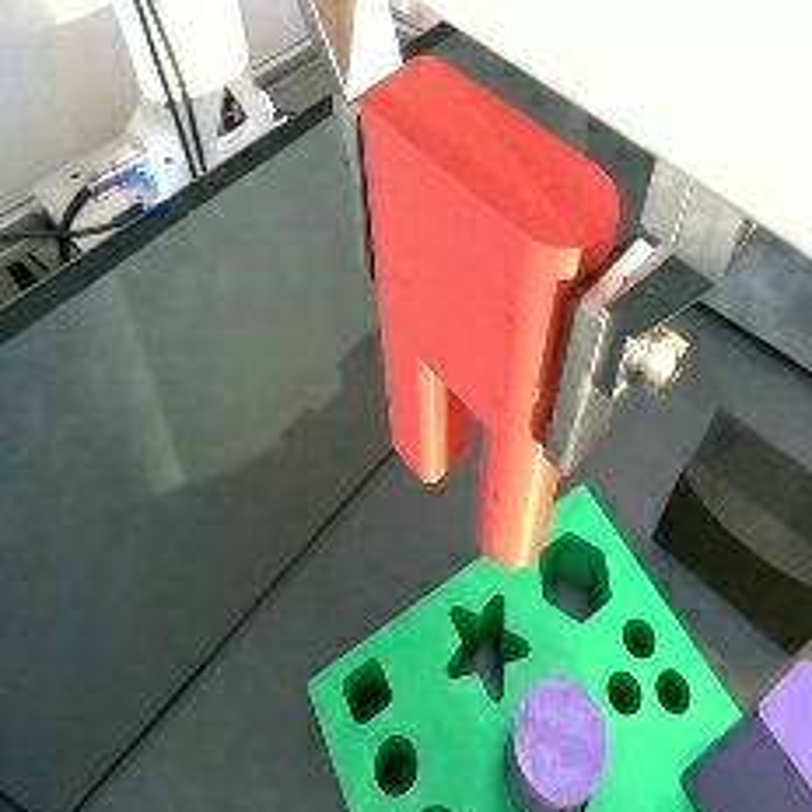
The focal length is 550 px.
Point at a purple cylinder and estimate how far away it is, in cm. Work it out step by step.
Pixel: (554, 764)
Edge pixels: (509, 752), (603, 752)
Apparent size = 603 - 509 = 94 px
Physical size: about 4.9 cm
Distance from the camera = focal length * physical size / apparent size = 550 * 4.9 / 94 = 28.7 cm
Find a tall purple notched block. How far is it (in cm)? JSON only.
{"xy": [771, 792], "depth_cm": 25.4}
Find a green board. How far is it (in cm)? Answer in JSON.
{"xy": [414, 736], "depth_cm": 33.7}
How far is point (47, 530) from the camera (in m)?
0.35
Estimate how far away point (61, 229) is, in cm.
64.3
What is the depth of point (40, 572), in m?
0.35
